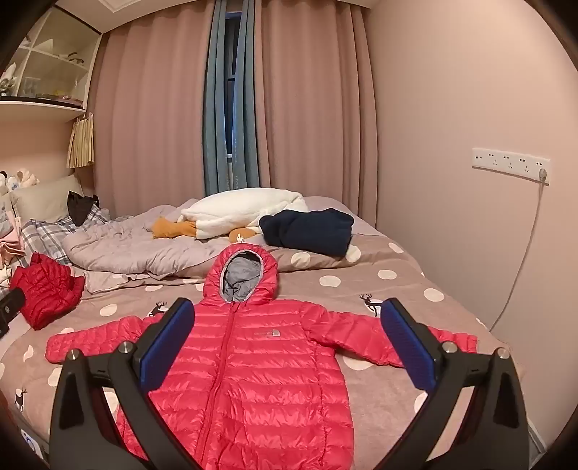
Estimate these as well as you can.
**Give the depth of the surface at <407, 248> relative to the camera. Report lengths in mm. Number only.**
1245

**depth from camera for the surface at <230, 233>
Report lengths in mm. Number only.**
848

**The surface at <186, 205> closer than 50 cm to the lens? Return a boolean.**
false

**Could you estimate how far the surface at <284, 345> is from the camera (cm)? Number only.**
38.4

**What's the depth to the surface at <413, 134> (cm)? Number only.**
102.5

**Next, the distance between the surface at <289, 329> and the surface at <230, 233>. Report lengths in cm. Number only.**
52.4

